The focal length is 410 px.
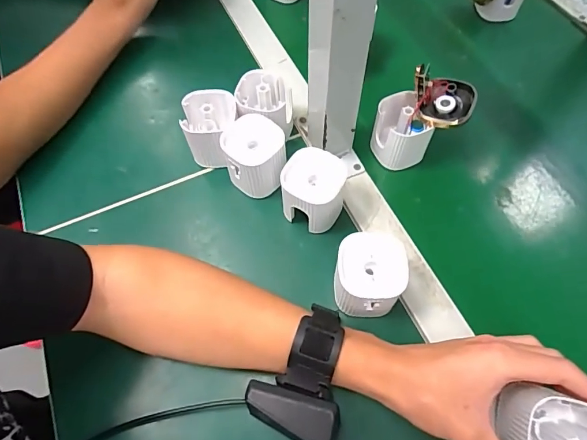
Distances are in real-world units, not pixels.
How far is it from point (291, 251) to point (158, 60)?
0.334m

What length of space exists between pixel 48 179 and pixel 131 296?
218mm

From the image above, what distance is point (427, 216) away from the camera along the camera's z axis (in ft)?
1.662

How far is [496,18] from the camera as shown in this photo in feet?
1.826

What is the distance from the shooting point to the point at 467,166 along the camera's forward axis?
471 millimetres

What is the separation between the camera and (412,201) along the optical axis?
1.709 ft

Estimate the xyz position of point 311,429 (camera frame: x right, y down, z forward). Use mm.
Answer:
(13, 143, 293)

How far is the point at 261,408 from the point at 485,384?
0.156m

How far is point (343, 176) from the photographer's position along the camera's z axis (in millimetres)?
359

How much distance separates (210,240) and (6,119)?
0.254 m

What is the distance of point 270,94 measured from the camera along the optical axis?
0.424 metres

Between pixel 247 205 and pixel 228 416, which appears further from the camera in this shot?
pixel 247 205

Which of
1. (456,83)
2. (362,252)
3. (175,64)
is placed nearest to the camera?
(362,252)

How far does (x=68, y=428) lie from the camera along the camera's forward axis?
1.113ft

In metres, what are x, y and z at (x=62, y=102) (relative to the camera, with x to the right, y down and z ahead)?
(-0.271, -0.140, 0.484)

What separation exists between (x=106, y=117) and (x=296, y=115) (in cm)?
22.4

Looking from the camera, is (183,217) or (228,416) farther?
(183,217)

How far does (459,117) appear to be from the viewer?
0.375 metres

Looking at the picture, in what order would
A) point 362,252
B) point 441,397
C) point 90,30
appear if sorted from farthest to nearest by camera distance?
1. point 90,30
2. point 362,252
3. point 441,397

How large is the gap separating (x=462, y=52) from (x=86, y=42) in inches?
20.84

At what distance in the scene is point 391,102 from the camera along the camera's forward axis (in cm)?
42.2

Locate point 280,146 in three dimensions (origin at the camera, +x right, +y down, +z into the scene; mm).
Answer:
(-11, -70, 384)

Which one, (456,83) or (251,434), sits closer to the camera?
(251,434)
